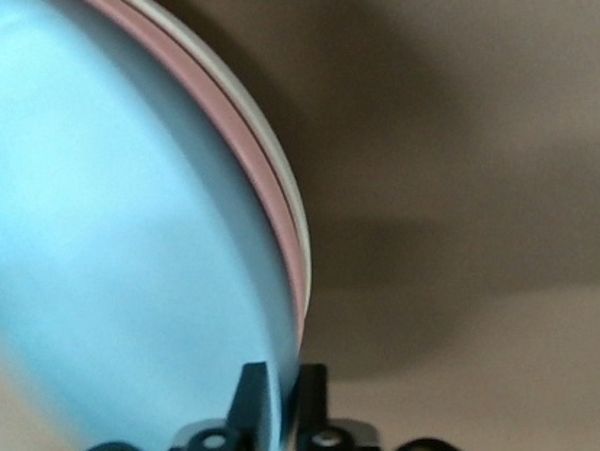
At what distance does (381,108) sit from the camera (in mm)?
178

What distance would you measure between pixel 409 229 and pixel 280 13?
0.285 feet

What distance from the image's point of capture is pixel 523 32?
15.0 centimetres

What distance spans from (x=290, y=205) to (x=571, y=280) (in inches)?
4.12

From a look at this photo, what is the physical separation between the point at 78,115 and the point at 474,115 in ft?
0.387

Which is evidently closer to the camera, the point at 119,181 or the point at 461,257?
the point at 119,181

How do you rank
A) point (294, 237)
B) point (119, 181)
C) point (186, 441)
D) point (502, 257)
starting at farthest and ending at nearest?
point (502, 257) > point (119, 181) > point (294, 237) > point (186, 441)

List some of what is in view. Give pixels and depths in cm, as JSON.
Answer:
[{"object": "beige plate", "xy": [284, 179], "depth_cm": 15.0}]

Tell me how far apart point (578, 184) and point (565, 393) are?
9.3cm

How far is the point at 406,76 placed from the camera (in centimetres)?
16.9

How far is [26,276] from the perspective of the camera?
0.705ft

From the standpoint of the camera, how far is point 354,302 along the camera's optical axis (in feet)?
0.762

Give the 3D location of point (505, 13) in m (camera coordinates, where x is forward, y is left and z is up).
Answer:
(0.149, -0.057, 0.058)

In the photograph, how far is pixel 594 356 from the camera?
0.202m

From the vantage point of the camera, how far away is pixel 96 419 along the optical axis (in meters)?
0.234

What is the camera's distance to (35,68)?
0.525 ft

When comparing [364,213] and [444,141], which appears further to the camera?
[364,213]

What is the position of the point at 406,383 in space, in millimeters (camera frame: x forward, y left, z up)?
(249, -47, -69)
